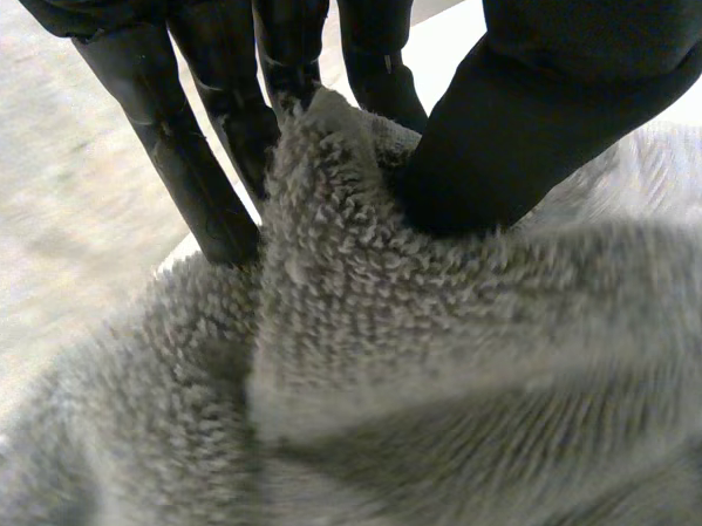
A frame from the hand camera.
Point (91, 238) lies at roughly 56.7 centimetres from the camera.
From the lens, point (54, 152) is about 54.2 centimetres away.
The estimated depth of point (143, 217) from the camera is 60.6 centimetres.
